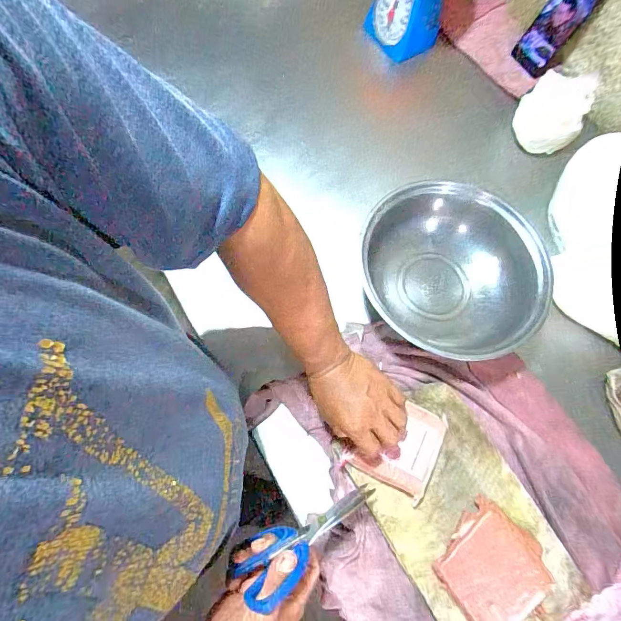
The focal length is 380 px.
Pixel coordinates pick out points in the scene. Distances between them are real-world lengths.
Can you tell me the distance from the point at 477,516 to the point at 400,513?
0.300 feet

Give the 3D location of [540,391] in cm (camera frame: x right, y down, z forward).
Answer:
(34.6, 12.3, 57.6)

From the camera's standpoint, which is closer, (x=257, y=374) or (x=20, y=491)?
(x=20, y=491)

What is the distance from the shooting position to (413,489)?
479 millimetres

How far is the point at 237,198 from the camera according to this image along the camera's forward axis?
0.277 metres

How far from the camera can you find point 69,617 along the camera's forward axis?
0.638 feet

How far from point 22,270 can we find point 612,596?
2.192 feet

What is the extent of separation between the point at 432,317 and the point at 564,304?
10.21 inches

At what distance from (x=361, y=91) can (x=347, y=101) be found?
38 millimetres

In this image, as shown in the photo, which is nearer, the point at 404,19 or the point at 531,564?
the point at 531,564

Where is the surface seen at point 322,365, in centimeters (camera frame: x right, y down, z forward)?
(1.3, 6.3, 43.7)

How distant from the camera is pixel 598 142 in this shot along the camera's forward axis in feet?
2.043

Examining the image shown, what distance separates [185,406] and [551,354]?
1.843 feet

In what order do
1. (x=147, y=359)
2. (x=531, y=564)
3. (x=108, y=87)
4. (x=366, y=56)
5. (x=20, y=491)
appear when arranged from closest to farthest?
(x=20, y=491)
(x=108, y=87)
(x=147, y=359)
(x=531, y=564)
(x=366, y=56)

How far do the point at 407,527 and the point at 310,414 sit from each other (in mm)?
187

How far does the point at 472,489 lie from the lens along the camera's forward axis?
1.652 feet

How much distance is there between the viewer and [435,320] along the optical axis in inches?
23.82

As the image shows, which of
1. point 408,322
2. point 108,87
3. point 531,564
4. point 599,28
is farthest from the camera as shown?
point 599,28

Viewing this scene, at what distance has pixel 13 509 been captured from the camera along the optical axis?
15.5cm

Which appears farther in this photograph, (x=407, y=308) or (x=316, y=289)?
(x=407, y=308)

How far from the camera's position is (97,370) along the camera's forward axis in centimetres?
18.6

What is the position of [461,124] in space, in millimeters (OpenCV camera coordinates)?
(322, -397, 814)

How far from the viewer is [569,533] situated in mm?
509
